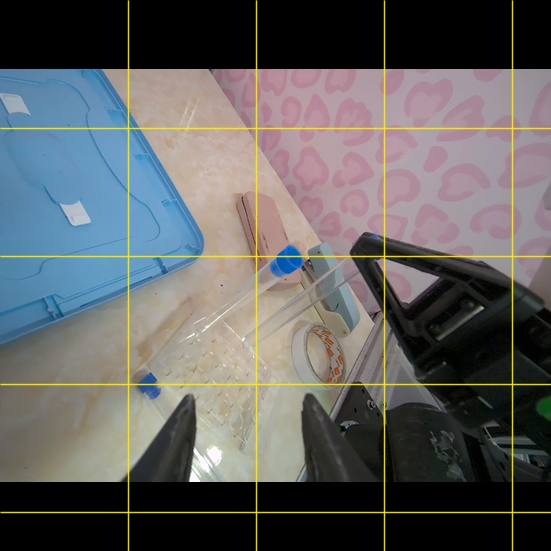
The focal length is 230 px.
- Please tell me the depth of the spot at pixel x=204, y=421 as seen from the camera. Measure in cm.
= 22.8
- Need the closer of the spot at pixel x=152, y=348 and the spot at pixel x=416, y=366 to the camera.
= spot at pixel x=416, y=366
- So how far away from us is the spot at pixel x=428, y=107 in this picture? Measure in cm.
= 42.6
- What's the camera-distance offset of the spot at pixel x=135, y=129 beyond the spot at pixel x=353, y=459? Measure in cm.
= 24.3
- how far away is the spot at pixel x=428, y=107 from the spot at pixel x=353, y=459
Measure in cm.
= 53.2
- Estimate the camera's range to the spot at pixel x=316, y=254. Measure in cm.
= 39.3
